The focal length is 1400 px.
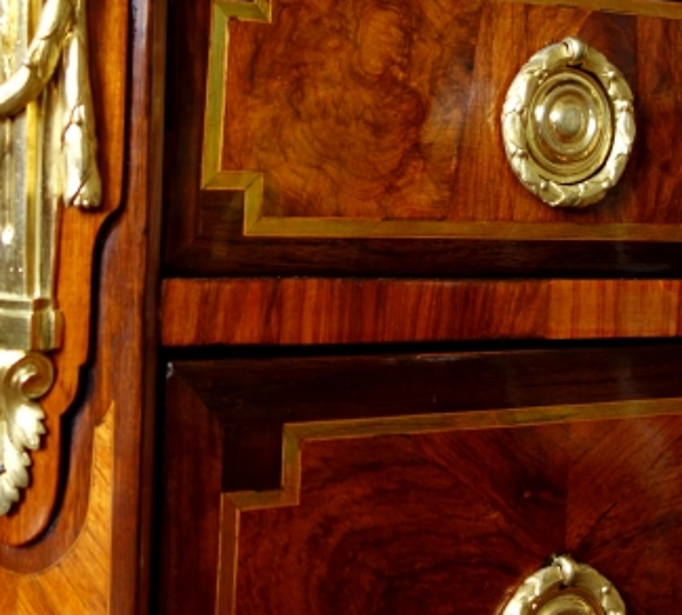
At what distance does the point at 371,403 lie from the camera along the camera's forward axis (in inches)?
17.4

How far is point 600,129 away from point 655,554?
0.50ft

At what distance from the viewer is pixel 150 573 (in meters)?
0.41

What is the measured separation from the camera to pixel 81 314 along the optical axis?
0.39 meters

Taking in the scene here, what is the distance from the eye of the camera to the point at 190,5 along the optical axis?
15.6 inches

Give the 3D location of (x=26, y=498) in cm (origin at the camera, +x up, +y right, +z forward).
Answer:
(-5, -9, 40)

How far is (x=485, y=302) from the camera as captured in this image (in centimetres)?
46

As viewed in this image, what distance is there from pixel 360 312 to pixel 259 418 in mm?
45

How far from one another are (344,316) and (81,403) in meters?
0.09

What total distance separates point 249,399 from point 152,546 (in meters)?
0.05

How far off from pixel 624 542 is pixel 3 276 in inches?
9.4

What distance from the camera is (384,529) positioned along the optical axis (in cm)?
45

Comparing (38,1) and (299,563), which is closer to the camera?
(38,1)

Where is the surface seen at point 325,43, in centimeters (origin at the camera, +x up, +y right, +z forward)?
(8, 0, 42)

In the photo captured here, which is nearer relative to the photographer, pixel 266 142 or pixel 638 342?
pixel 266 142

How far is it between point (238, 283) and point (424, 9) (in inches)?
4.2

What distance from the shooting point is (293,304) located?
0.42 metres

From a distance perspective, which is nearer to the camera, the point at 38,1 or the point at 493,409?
the point at 38,1

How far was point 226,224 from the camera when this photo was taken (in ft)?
1.35

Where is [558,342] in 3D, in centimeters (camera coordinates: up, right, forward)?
(-1, 7, 48)

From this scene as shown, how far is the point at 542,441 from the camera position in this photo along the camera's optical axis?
1.56 feet
